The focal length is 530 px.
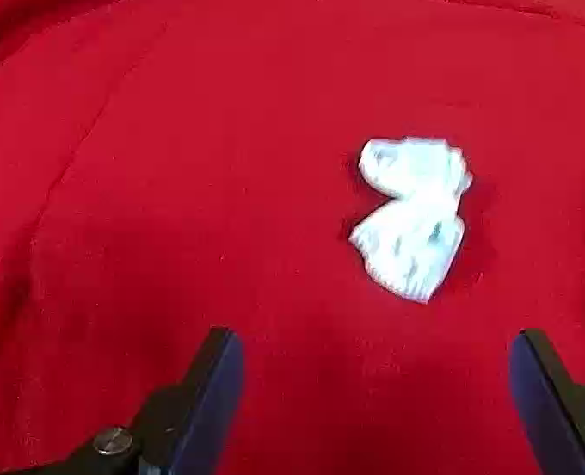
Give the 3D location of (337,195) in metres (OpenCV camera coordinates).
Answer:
(0.022, -0.020, 0.257)

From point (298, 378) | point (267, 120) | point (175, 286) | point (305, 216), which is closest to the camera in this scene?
point (298, 378)

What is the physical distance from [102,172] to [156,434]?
0.20 metres

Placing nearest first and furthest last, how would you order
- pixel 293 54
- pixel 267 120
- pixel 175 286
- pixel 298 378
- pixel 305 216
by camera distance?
pixel 298 378 → pixel 175 286 → pixel 305 216 → pixel 267 120 → pixel 293 54

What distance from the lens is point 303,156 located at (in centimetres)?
27.4

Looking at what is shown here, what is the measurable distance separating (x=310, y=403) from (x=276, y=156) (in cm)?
13.3

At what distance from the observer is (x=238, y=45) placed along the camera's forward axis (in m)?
0.34

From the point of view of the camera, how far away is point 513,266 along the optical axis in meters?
0.24

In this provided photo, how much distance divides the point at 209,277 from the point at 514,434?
0.459ft

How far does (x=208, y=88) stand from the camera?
1.002 feet

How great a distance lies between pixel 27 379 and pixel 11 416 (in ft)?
0.06

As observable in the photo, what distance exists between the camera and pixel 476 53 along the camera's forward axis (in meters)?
0.36

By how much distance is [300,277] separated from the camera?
0.23 metres

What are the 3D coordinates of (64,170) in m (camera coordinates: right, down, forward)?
(-0.118, -0.032, 0.253)

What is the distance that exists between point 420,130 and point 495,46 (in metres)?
0.14

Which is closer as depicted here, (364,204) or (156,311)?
(156,311)

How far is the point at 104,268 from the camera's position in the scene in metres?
0.22

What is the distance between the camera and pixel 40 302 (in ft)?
0.67

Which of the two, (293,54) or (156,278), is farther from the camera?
(293,54)

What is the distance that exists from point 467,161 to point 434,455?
169 millimetres

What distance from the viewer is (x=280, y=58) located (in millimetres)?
333

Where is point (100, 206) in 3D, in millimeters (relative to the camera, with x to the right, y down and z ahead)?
(-92, -14, 241)

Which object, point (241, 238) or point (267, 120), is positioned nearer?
point (241, 238)
